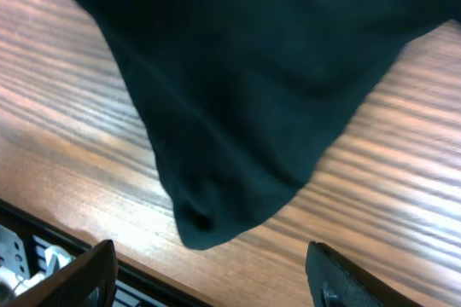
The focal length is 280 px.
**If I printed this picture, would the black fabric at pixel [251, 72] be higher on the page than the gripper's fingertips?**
Yes.

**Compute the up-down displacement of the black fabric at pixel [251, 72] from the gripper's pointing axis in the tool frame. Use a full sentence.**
The up/down move of the end effector in its own frame that lines it up with the black fabric at pixel [251, 72] is 0.049 m up.

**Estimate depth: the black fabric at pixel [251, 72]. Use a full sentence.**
In camera coordinates, the black fabric at pixel [251, 72] has a depth of 0.146 m.

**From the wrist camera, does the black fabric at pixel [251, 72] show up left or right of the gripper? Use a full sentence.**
With the gripper as reference, the black fabric at pixel [251, 72] sits to the right.

